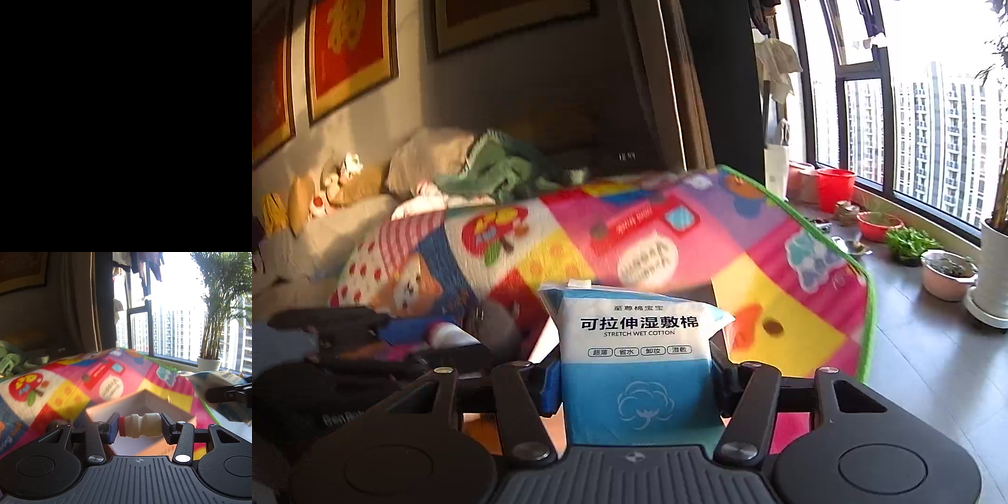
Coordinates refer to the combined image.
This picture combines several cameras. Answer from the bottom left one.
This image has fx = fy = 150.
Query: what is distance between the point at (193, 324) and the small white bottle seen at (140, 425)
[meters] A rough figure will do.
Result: Straight line: 2.35m.
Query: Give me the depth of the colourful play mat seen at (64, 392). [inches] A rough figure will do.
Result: Approximately 16in.
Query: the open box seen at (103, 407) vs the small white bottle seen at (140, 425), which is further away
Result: The open box sits farther back.
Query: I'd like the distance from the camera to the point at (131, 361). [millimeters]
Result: It's about 556mm away.
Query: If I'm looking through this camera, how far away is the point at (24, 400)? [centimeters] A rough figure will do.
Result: Somewhere near 35cm.
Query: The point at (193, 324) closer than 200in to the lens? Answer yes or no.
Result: yes
